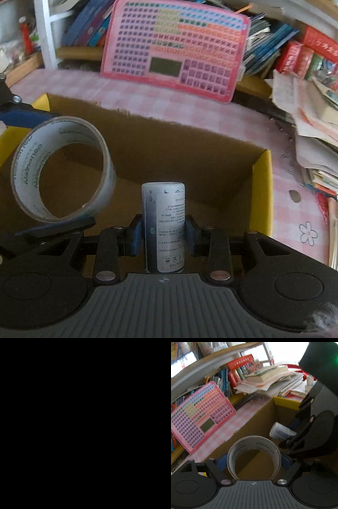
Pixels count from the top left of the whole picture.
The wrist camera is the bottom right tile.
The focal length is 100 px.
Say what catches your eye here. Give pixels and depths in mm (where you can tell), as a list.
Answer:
- bottle (281, 430): 183 mm
- open cardboard box (260, 419): 237 mm
- clear tape roll (254, 443)

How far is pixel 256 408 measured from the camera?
1.501 feet

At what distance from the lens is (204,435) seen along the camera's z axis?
407 millimetres

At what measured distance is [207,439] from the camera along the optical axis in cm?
41.1

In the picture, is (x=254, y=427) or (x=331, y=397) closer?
(x=331, y=397)

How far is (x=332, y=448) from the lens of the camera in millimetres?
61

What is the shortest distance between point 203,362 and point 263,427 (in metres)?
0.431

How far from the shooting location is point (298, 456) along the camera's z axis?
0.106 meters

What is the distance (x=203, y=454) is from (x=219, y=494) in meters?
0.369

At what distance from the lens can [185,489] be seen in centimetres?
4.0

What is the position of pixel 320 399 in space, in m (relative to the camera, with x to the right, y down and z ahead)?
(0.086, -0.035, 0.101)

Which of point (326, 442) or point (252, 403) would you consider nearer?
point (326, 442)

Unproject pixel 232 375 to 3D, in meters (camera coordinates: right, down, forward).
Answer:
(-0.133, -0.302, 0.510)

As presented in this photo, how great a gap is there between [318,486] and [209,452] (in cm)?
38.0

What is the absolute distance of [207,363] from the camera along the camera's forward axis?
16.50 inches

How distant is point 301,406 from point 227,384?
18.74 inches

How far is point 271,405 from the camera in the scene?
0.806ft

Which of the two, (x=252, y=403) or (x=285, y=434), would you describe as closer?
(x=285, y=434)
